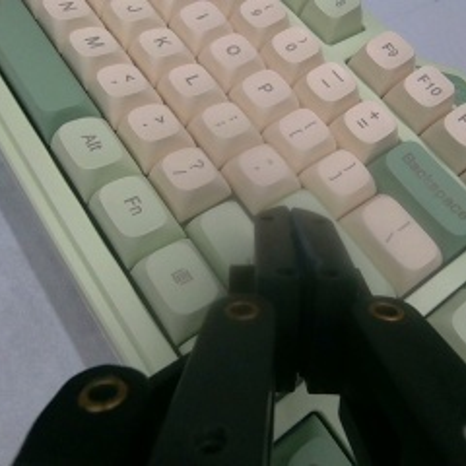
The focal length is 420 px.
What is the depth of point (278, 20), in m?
0.146
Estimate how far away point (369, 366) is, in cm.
6.4
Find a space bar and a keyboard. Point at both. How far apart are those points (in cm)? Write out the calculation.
Space bar: pixel (49, 92), depth ~ 12.3 cm
Keyboard: pixel (183, 115), depth ~ 12.9 cm
Difference in the image plane ~ 3.9 cm
Depth difference = 12.9 - 12.3 = 0.6 cm
Distance = sqrt(difference in the image plane**2 + depth difference**2) = sqrt(3.9**2 + 0.6**2) = 3.9 cm
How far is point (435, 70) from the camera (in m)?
0.141
